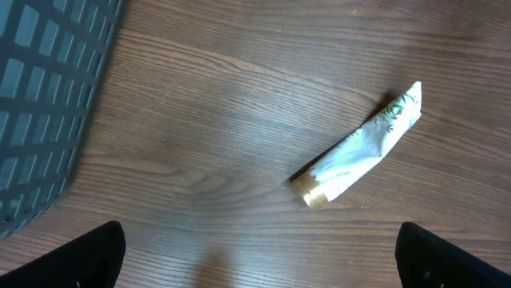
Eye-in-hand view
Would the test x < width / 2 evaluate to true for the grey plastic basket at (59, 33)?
Yes.
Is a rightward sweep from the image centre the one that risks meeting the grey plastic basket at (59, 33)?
No.
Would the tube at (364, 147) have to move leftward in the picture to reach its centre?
Yes.
